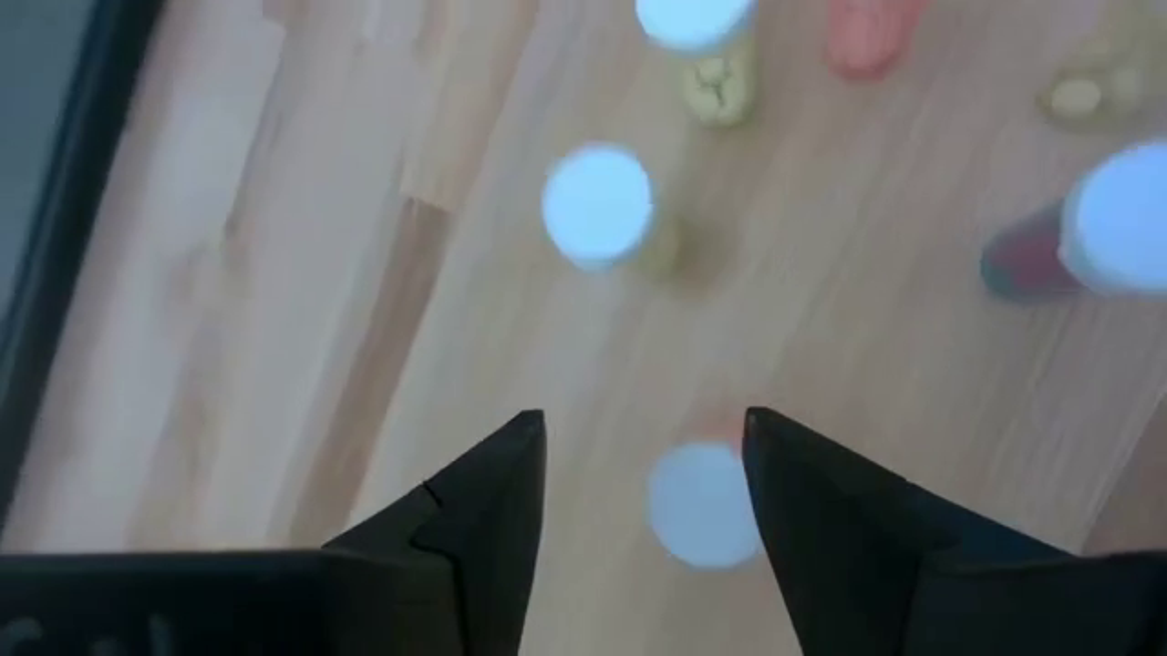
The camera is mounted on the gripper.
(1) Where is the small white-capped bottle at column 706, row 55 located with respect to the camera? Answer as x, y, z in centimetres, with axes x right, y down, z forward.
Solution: (2.7, -6.5, 13.7)
